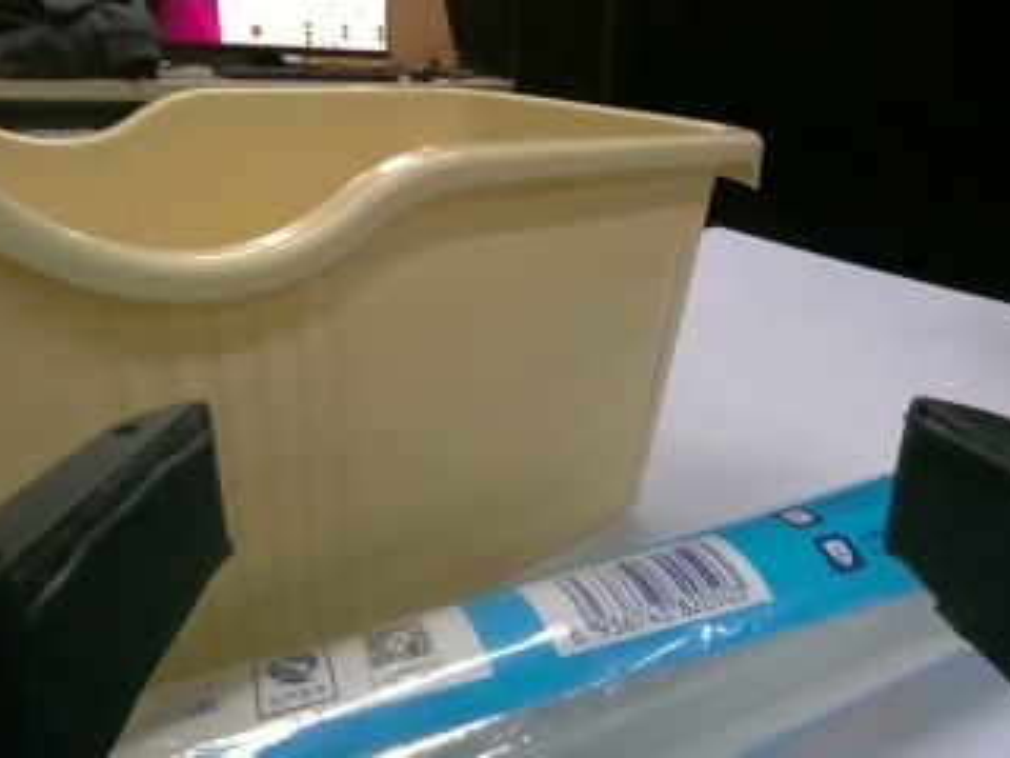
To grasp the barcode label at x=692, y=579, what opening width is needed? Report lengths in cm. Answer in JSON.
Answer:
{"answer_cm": 1.9}
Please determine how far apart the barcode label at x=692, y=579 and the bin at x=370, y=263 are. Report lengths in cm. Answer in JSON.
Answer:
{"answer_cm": 11.1}
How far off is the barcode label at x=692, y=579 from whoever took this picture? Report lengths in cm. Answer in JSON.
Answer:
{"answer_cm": 17.2}
